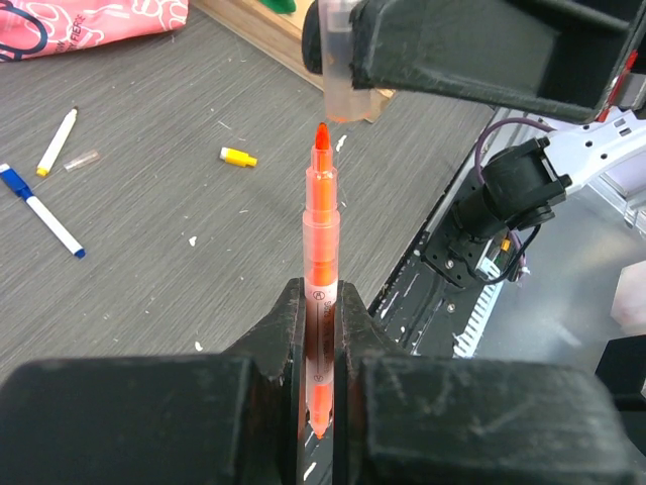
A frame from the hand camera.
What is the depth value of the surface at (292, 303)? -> 0.116 meters
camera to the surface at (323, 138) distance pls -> 0.091 meters
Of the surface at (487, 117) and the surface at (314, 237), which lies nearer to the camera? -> The surface at (314, 237)
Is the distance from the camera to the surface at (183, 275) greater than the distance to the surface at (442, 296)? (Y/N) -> N
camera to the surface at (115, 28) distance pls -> 0.422 meters
